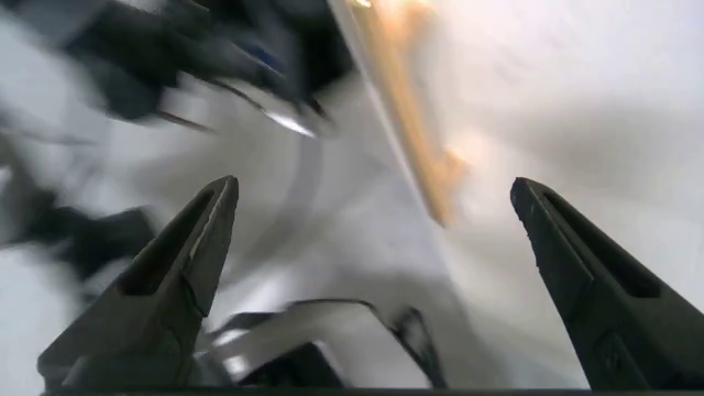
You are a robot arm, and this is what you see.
point (240, 151) range from camera: 79.2 cm
point (118, 44) range from camera: 24.9 cm
point (161, 33) range from camera: 25.0 cm
point (351, 113) range from camera: 77.3 cm
point (554, 372) range from camera: 60.3 cm
point (241, 242) range from camera: 81.1 cm
direct distance point (241, 242)–point (612, 80): 74.2 cm
